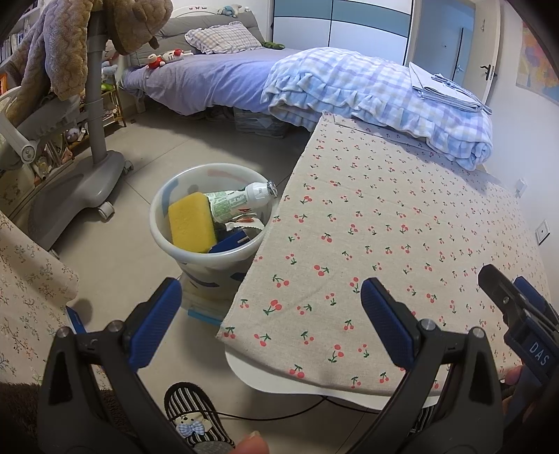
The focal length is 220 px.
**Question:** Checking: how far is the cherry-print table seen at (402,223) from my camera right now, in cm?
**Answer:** Roughly 27.6 centimeters

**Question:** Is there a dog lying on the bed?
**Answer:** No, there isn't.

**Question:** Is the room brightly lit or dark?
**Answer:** The room is brightly lit and easy to see.

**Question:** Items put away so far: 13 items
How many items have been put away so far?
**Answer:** 13 items

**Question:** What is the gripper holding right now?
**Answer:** The gripper isn't holding anything; its jaws are open and empty.

